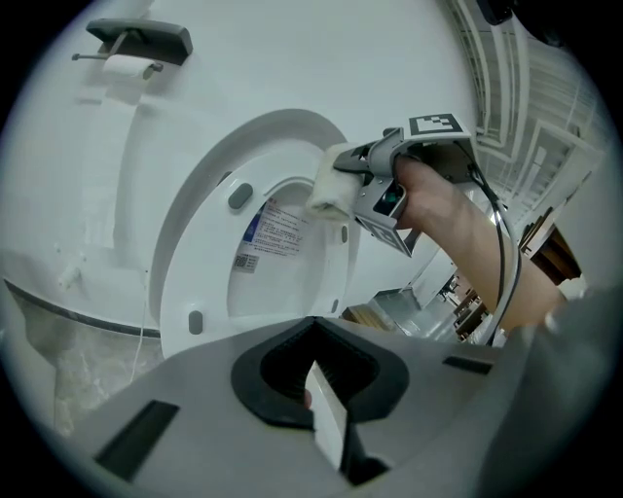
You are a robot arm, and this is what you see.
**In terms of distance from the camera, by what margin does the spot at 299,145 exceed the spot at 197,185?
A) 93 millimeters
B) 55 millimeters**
A)

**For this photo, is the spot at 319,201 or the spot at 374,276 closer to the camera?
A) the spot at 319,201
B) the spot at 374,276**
A)

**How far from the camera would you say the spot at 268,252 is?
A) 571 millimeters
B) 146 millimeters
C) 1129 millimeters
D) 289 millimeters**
D)

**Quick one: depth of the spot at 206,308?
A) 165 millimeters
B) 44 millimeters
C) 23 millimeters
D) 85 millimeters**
A)

